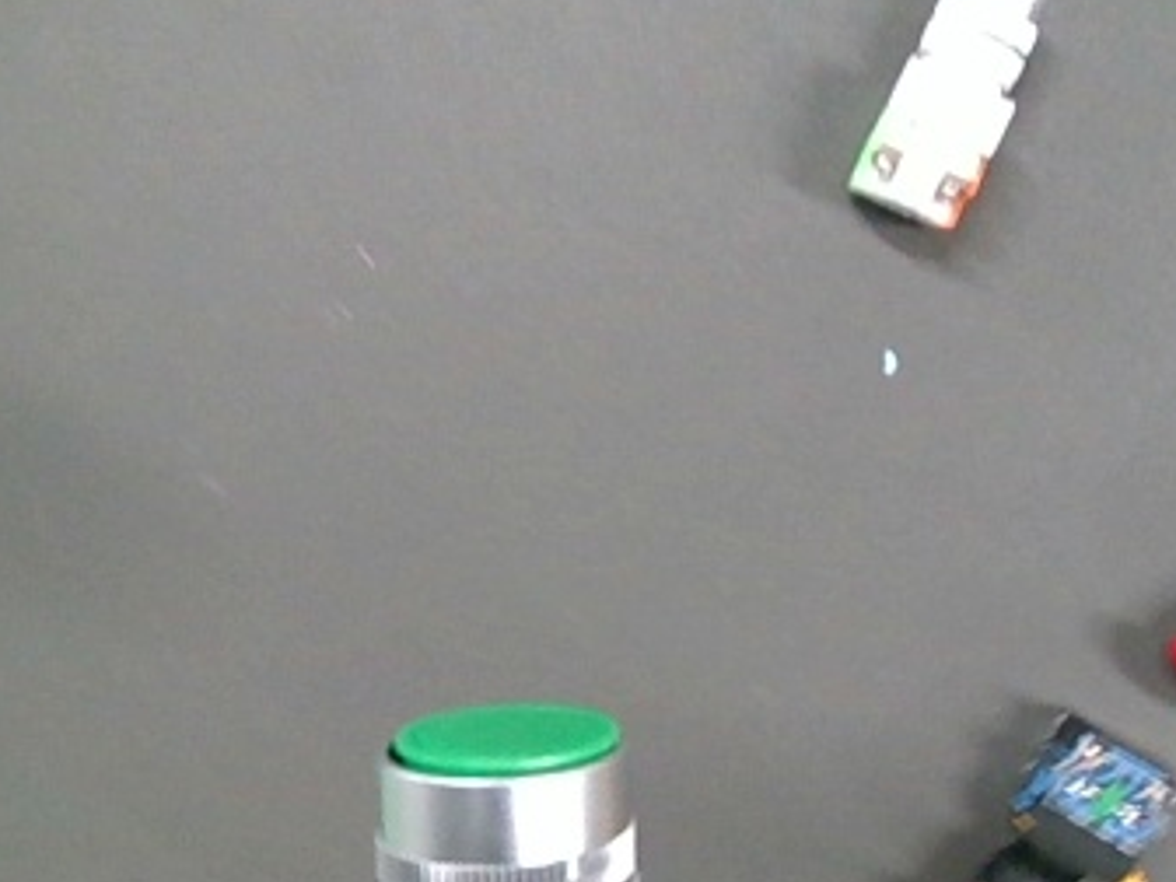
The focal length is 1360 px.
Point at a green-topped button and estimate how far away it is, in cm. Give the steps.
Position in the image: (509, 740)
Endpoints: (393, 742), (617, 742)
Size in pixels = 617 - 393 = 224 px
Physical size: about 2.4 cm
Distance = focal length * physical size / size in pixels = 1360 * 2.4 / 224 = 14.6 cm
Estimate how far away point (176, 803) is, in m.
0.449
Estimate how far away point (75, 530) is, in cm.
43.1
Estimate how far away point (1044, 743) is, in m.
0.411
